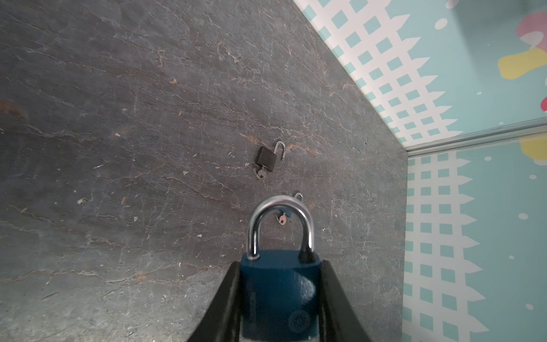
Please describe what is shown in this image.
A gripper holds a dark blue padlock with a silver shackle above a dark, veined surface on which a smaller black padlock lies open, with pale blue patterned panels to the right.
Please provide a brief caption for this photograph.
Gripper holding a blue padlock
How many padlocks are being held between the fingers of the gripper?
One padlock is being held between the fingers of the gripper.
how about the black padlock at 265,158, is it farther than 30 inches from the camera
Return JSON.
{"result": false}
Looking at this photo, would you say the point at 279,293 is nearer to the camera than the point at 261,174? Return JSON.
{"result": true}
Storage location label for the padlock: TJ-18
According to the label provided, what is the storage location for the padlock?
The storage location for the padlock is TJ-18.
Find the distance between pixel 113,31 and the camera. In inches, please. Return JSON.
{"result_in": 8.5}
